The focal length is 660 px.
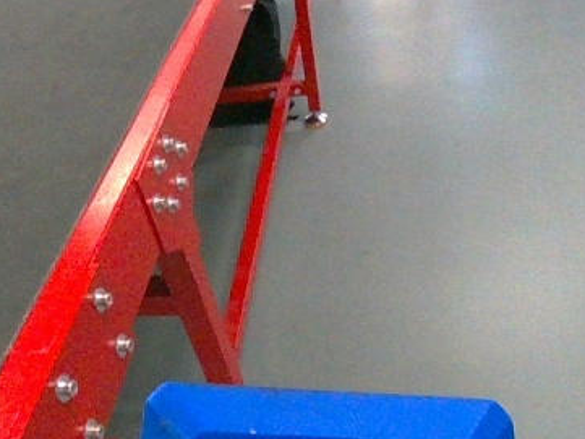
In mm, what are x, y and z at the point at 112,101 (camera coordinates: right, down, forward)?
(-211, -138, 770)

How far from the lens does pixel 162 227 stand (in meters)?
0.679

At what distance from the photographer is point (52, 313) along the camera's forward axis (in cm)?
47.1

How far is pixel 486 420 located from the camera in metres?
0.070

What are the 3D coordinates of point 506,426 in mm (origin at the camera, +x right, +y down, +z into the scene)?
(23, 23, 70)

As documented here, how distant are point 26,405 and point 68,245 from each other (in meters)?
0.176

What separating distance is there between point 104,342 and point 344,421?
46.5 cm

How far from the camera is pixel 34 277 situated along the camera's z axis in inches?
20.41

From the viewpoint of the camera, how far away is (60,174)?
0.653m

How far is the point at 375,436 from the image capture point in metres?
0.067

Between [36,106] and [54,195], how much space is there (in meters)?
0.225

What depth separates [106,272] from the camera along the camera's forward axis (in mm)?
532

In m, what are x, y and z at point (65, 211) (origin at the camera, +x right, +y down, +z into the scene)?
(-0.209, -0.007, 0.595)

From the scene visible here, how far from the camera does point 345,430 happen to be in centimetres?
6.8

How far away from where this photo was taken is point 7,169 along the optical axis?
2.233 feet
